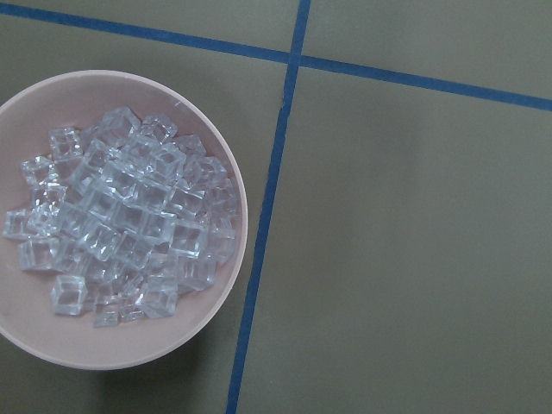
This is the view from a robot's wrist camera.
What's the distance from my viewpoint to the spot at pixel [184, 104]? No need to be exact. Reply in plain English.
It's 27 cm away.
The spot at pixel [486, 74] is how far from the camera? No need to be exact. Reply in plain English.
Roughly 36 cm from the viewpoint.
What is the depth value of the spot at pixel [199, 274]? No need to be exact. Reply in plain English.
That's 32 cm.
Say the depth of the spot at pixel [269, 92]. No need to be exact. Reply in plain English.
I'd say 36 cm.
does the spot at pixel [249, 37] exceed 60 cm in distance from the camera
no
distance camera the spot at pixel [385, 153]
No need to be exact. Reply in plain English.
36 cm from the camera.
